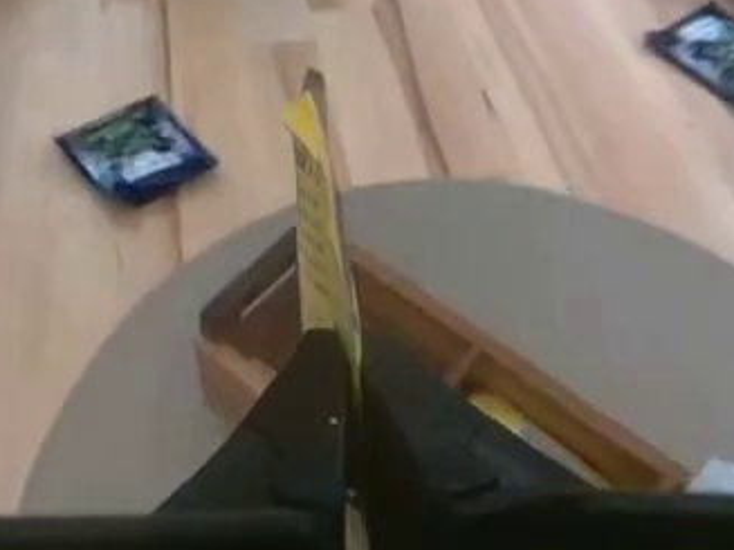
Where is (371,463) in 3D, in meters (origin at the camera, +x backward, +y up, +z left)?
(-0.083, -0.021, 0.000)

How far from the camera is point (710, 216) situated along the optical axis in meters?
0.40

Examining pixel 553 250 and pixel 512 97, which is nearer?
pixel 553 250

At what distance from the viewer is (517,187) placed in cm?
39.6

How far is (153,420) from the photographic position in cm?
30.3

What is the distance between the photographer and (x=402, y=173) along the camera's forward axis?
0.40 meters

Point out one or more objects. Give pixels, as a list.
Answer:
- yellow packet [319, 317]

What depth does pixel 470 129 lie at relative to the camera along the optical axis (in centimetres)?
42.1

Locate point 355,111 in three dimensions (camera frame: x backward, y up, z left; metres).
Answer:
(-0.421, 0.095, 0.007)

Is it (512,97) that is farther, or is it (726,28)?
(726,28)

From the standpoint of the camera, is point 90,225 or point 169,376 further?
point 90,225

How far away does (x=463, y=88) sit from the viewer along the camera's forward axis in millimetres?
439

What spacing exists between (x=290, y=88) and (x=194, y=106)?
0.06 metres

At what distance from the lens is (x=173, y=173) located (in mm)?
371

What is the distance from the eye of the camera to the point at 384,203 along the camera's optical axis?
381 millimetres

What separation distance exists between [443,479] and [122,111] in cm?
38.4

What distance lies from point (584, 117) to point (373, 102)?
0.12 metres

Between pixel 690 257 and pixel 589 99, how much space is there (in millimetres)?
117
